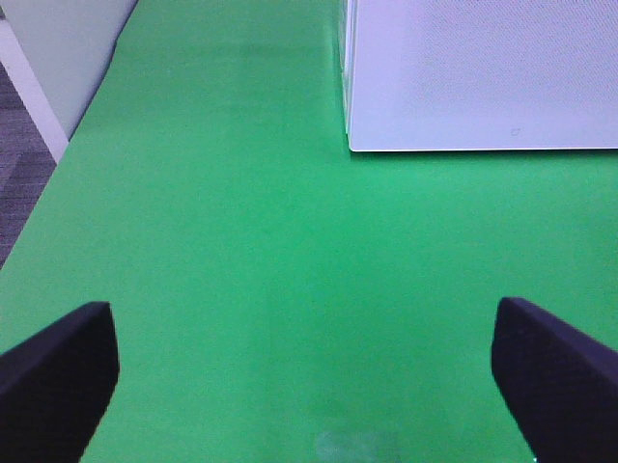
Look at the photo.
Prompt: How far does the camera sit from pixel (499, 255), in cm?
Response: 44.6 centimetres

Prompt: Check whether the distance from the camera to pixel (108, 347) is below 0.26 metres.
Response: yes

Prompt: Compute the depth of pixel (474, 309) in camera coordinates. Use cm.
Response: 41.0 centimetres

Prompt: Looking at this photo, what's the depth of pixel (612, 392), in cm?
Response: 8.0 centimetres

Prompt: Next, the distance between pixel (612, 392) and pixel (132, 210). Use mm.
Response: 490 millimetres

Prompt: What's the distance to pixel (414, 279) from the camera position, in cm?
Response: 43.3 centimetres

